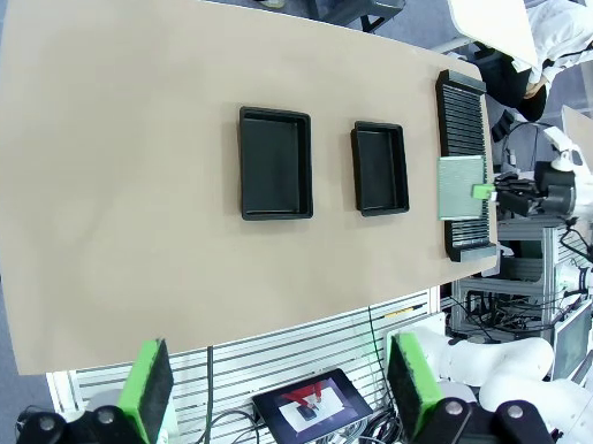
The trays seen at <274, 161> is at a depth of 0.727 metres.
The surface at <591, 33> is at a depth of 1.768 metres.
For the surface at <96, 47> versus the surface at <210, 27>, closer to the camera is the surface at <96, 47>.
